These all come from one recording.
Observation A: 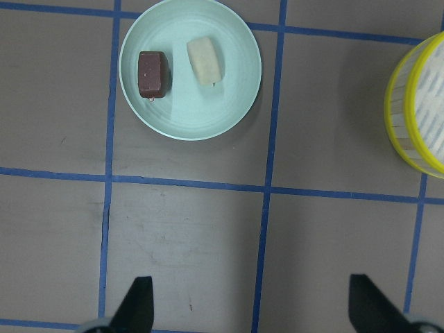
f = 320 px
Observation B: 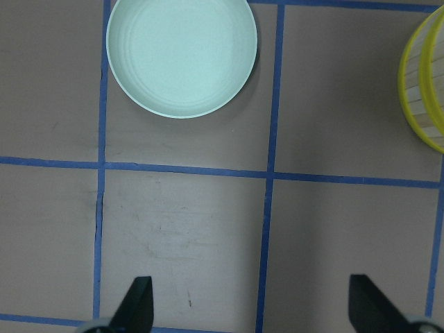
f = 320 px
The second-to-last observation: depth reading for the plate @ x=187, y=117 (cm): 47.6
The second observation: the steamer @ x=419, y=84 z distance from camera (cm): 38.8
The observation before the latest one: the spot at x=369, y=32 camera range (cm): 47.7
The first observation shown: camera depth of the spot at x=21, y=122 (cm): 47.5
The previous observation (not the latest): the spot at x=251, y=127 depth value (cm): 48.5
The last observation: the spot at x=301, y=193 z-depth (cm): 45.5
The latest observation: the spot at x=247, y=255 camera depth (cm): 46.3
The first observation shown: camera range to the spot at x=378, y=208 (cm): 49.8
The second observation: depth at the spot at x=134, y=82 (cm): 44.1
